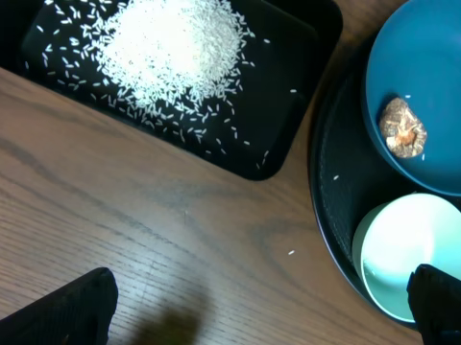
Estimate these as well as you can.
Prompt: To hold on to the part of the round black tray near (355, 182) with a single half-width crop, which side should I cut away, left or right?
Response: Left

Prompt: Someone sees this photo directly on a screen. Which half, left or right, should they look at to find the part of the large dark blue bowl near (456, 58)?
Response: Right

Prompt: To move the round black tray near (355, 182) toward the frame edge it is already nearest, should the wrist yaw left or right?
Response: Left

